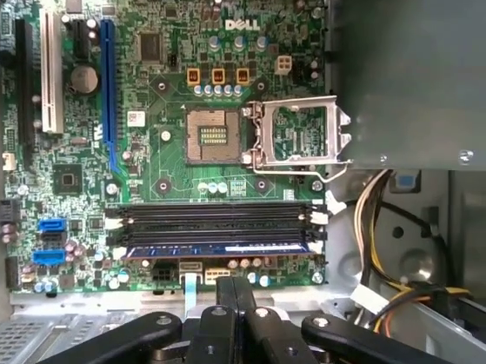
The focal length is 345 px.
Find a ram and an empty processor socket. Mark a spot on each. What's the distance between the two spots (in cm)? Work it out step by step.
Ram: at (217, 248), depth ≈ 25.0 cm
Empty processor socket: at (216, 136), depth ≈ 26.1 cm
Difference across the image ≈ 8.3 cm
Depth difference = 26.1 − 25.0 = 1.1 cm
Straight-line distance = √(difference across the image² + depth difference²) = √(8.3² + 1.1²) = 8.4 cm
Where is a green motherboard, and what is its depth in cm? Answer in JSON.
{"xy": [156, 99], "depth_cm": 26.0}
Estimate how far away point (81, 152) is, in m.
0.260
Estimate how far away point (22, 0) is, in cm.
25.2
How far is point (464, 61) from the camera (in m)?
0.138
